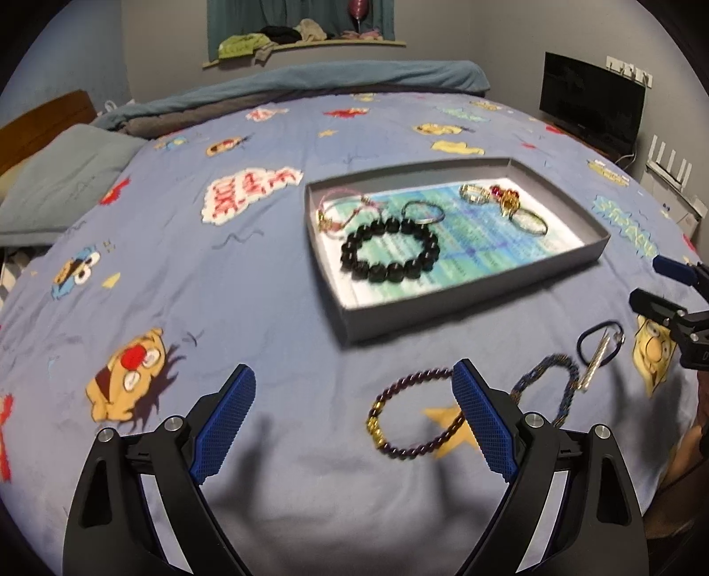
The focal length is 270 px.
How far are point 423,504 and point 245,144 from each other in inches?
25.96

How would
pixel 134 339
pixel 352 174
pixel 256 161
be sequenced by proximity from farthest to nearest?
pixel 256 161
pixel 352 174
pixel 134 339

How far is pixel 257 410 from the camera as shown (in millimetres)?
147

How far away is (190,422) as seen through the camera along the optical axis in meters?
0.07

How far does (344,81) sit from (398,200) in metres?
0.95

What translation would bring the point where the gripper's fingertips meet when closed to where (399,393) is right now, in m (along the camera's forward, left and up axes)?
(0.025, -0.027, -0.026)

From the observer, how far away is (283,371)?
170 millimetres

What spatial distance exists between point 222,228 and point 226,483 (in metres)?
0.26

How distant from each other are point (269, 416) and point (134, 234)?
34.6 centimetres

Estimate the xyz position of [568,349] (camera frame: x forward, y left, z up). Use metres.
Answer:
(0.156, -0.161, -0.043)

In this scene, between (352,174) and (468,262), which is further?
(352,174)

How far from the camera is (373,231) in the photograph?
25.6 cm

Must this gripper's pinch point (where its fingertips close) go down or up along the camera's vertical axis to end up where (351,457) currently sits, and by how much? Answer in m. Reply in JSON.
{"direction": "down", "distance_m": 0.055}

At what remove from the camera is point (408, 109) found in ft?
2.15

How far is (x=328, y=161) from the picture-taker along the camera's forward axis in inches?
15.37

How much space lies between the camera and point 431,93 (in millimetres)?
908

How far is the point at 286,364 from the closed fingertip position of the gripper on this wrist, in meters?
0.06

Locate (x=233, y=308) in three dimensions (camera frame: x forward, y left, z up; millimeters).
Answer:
(210, 100, -13)

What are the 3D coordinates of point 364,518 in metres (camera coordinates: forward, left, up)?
(0.107, -0.005, -0.119)

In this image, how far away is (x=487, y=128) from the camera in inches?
21.16

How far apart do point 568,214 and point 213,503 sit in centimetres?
42.2

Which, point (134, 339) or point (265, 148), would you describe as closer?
point (134, 339)

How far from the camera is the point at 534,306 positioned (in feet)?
0.61

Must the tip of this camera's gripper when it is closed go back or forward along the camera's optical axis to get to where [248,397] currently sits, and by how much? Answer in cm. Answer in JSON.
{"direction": "back", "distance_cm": 2.7}

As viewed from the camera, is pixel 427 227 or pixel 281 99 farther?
pixel 281 99

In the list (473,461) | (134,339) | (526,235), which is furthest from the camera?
(526,235)

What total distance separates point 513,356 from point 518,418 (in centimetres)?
10.9
